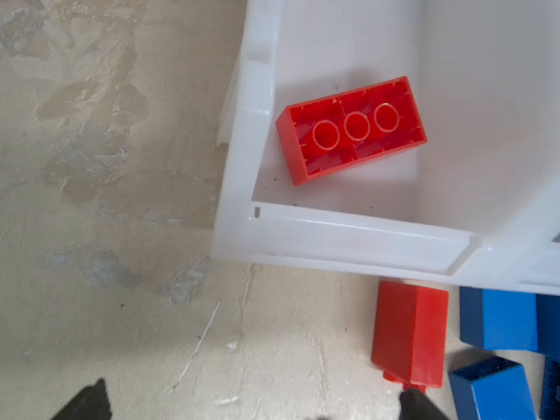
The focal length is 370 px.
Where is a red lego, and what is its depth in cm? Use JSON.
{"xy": [360, 125], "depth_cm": 17.3}
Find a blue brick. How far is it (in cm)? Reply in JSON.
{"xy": [491, 386], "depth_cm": 17.8}
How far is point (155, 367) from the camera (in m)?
0.162
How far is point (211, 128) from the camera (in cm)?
18.1
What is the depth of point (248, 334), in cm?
17.2
